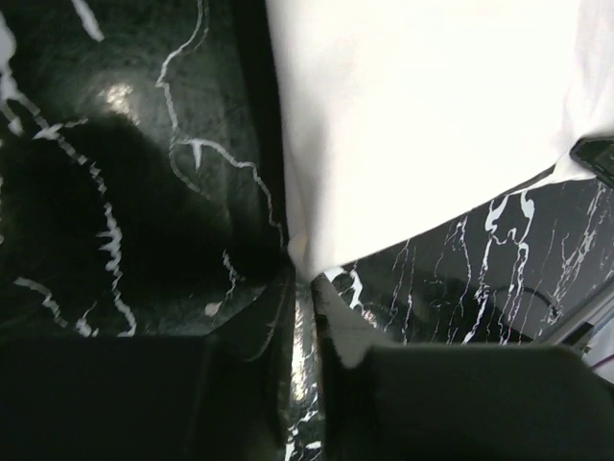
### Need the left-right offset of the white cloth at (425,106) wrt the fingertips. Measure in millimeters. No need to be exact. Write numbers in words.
Right by forty-four millimetres.

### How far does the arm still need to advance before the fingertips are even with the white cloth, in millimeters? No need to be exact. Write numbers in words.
Forty-two millimetres.

